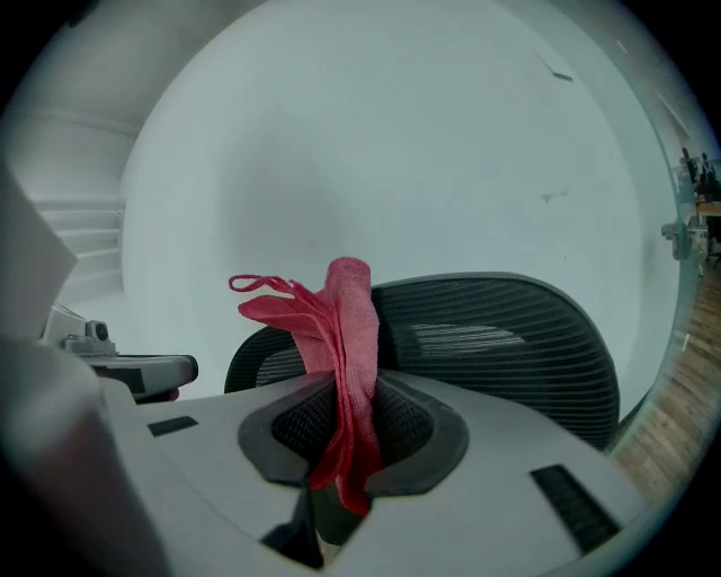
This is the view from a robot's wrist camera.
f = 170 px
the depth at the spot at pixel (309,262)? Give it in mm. 258 mm or so.
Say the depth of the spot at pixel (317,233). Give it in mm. Roughly 248 mm from the viewpoint.
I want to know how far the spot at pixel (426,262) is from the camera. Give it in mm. It's about 221 mm away.
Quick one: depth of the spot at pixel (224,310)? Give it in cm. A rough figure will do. About 32 cm.
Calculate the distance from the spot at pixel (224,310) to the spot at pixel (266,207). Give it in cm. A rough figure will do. I'd say 25 cm.
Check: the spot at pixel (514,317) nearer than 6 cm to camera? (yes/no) no
